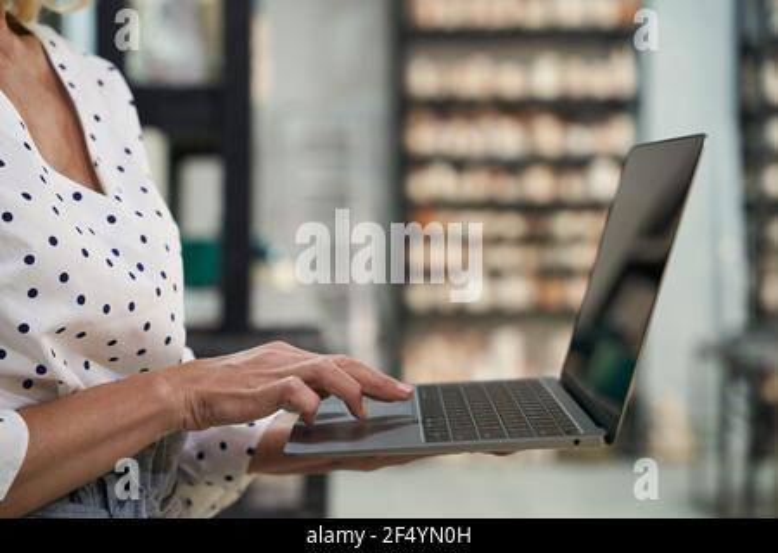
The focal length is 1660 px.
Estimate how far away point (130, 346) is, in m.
1.08
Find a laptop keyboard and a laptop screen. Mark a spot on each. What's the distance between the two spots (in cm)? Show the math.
Laptop keyboard: at (491, 412), depth ≈ 109.6 cm
Laptop screen: at (628, 275), depth ≈ 112.0 cm
Offset in the image plane ≈ 13.0 cm
Depth offset = 112.0 - 109.6 = 2.4 cm
Total distance = √(offset in the image plane² + depth offset²) = √(13.0² + 2.4²) = 13.2 cm
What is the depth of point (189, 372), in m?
1.02
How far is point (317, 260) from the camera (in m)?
1.29
